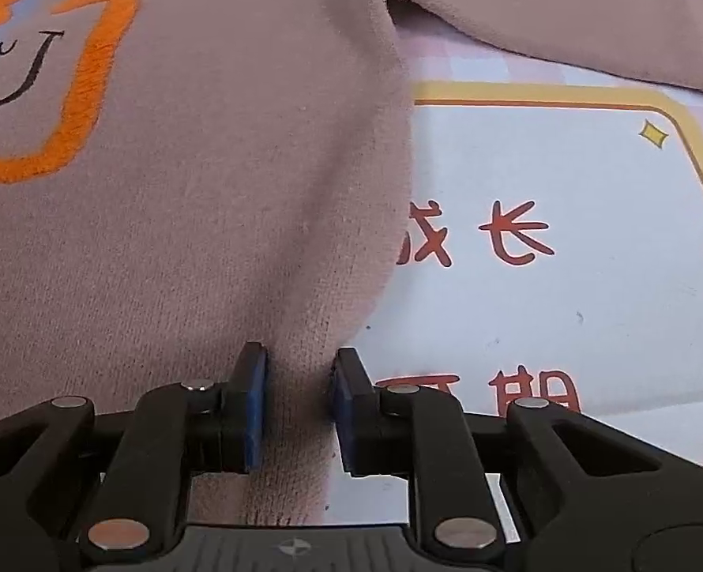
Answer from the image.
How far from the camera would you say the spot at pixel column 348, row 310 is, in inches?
~6.3 inches
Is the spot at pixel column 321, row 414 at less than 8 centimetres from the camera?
No
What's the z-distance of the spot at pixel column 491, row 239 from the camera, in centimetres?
~19.8 centimetres
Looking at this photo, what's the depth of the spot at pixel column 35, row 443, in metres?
~0.072 metres
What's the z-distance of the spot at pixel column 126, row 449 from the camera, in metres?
~0.075 metres
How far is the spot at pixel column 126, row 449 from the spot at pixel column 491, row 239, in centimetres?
~15.1 centimetres
